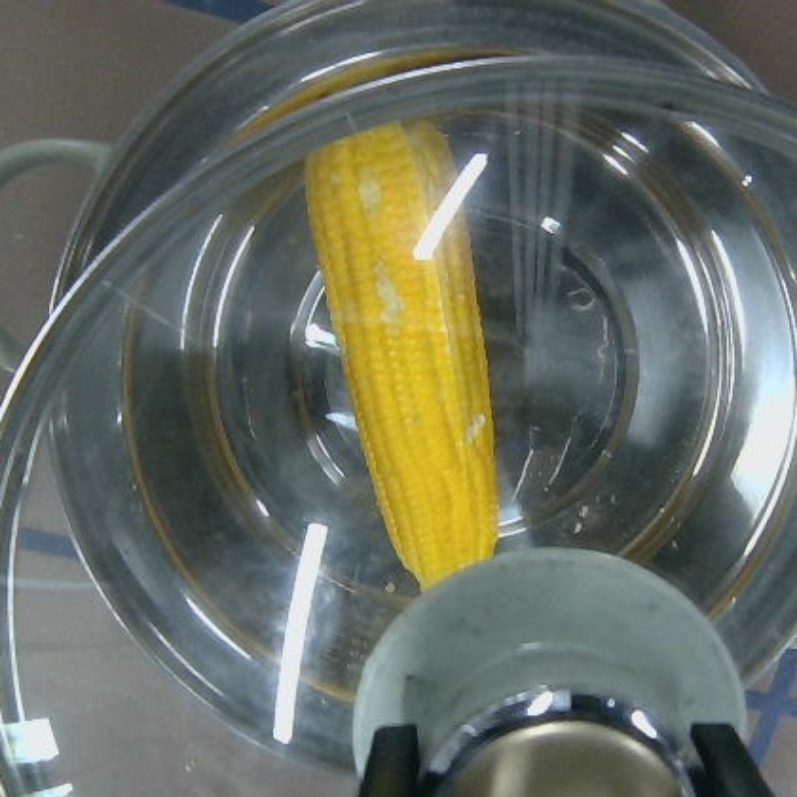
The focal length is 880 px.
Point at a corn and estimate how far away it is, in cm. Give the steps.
Pixel: (405, 312)
Edges: (345, 368), (482, 340)
Apparent size = √((482 - 345)² + (368 - 340)²) = 140 px
Real size ≈ 4.7 cm
Distance from the camera = focal length · real size / apparent size = 880 · 4.7 / 140 = 29.5 cm
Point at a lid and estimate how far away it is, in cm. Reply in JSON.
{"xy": [731, 304], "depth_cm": 28.9}
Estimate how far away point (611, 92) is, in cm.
17.9
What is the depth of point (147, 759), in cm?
37.1
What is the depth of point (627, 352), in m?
0.314
